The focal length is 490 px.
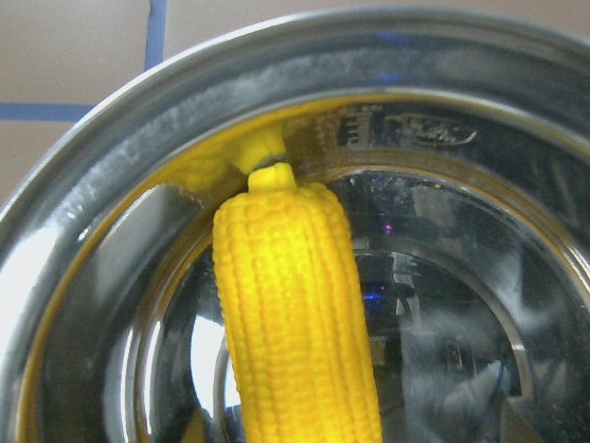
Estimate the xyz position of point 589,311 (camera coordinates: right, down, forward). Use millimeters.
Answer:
(110, 33, 179)

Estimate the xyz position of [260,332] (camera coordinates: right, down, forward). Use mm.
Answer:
(-11, 36, 161)

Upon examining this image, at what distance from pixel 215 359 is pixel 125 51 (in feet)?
0.563

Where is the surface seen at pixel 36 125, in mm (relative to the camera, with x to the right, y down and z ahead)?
(-141, -52, 275)

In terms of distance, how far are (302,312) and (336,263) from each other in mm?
20

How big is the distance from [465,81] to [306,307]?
8.3 cm

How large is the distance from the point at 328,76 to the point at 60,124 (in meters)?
0.196

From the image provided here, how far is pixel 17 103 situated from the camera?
277 mm

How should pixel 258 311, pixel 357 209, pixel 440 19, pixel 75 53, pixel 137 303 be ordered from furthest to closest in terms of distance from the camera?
pixel 75 53 > pixel 357 209 > pixel 137 303 > pixel 258 311 > pixel 440 19

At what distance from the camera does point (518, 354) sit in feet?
0.673

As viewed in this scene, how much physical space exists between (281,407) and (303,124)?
90 millimetres

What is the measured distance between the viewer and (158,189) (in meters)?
0.154

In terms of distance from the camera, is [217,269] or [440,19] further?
[217,269]

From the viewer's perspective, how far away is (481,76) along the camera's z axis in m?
0.127

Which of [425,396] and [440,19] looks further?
[425,396]

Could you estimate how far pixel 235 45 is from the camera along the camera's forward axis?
0.127m

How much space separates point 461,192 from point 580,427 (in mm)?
100

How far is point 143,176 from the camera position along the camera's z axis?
14.1 cm

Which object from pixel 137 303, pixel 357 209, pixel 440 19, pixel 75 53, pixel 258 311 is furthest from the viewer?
pixel 75 53

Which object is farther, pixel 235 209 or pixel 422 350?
pixel 422 350

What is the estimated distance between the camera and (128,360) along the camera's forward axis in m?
0.187

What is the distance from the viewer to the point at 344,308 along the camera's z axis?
0.165 m

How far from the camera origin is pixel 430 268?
21.2cm
